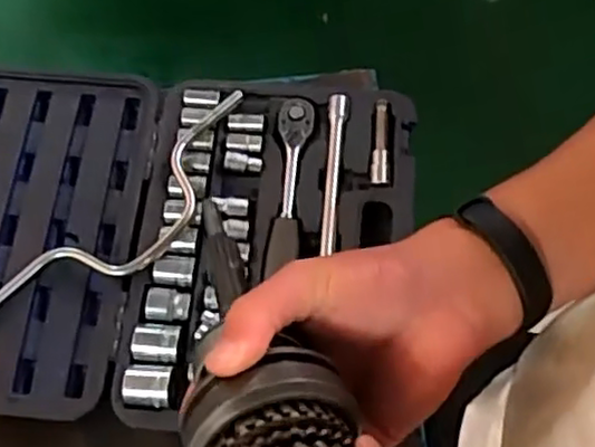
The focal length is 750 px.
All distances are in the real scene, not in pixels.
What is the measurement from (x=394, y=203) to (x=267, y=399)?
1.613ft

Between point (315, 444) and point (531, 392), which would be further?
point (531, 392)

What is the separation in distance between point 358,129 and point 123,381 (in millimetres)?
348

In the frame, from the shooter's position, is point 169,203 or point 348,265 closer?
point 348,265

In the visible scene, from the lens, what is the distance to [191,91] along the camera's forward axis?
812 millimetres

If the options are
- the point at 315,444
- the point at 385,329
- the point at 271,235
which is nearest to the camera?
the point at 315,444

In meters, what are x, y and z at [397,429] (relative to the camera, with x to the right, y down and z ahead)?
(0.044, 0.090, 0.330)

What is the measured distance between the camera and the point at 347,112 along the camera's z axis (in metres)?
0.795

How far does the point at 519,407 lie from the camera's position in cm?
36.3

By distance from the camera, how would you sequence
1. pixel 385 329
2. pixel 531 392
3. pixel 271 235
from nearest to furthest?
pixel 385 329, pixel 531 392, pixel 271 235

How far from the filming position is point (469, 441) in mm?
494

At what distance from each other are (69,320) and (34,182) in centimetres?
16.2

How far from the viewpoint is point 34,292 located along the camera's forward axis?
759 mm

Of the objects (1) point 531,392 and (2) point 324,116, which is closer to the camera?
(1) point 531,392

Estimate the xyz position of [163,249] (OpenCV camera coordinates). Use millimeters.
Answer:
(-134, 26, 751)

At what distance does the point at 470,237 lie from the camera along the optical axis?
13.26 inches

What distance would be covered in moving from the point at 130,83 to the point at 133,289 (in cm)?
24.4

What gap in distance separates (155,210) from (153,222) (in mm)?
13

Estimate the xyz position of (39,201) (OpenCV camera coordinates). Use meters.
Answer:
(-0.276, -0.023, 0.799)

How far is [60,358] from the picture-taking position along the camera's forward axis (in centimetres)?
74.0

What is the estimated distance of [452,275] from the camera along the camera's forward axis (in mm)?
325

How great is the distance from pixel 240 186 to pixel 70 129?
20.6cm

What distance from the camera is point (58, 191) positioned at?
0.803 m
